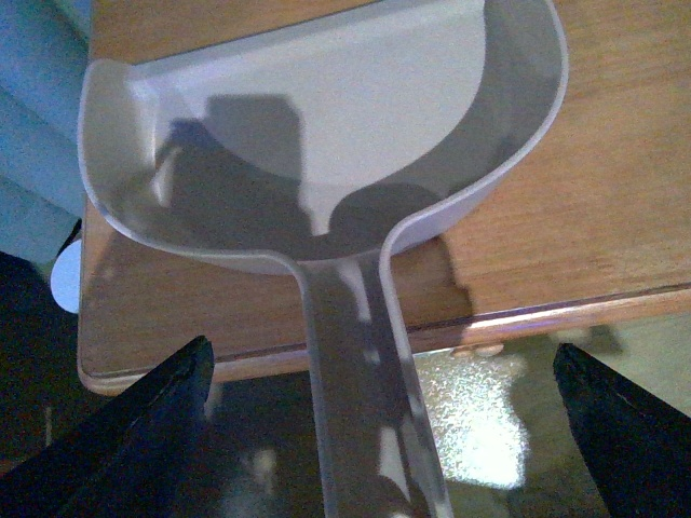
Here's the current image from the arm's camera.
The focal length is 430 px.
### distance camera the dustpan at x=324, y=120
Roughly 0.233 metres.

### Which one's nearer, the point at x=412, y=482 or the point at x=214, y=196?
Looks like the point at x=412, y=482.

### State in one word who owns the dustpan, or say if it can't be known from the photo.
Unknown

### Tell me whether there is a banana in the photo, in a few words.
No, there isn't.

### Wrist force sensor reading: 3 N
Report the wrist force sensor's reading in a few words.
It reads 3 N.

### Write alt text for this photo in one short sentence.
A pale dustpan rests on a wooden surface with its handle sticking out over the edge.

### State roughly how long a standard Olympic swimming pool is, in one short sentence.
An Olympic swimming pool is 50 meters long.

